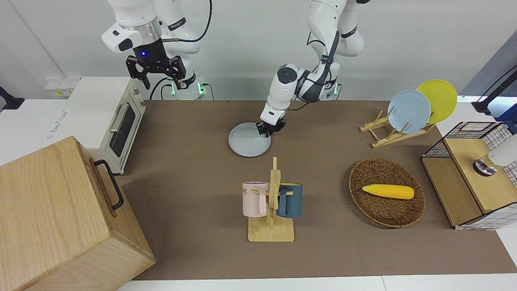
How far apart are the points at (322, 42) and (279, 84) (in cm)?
21.6
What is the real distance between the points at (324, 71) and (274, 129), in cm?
31.5
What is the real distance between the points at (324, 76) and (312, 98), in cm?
8.6
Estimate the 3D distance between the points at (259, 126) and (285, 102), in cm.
18.2
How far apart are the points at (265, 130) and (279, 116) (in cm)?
17.1
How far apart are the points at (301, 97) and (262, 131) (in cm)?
23.1
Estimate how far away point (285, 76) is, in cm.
82.9
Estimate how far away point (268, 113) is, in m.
0.921
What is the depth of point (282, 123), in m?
1.067
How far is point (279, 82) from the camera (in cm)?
83.0
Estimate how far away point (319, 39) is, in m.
0.863
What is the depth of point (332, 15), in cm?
81.9
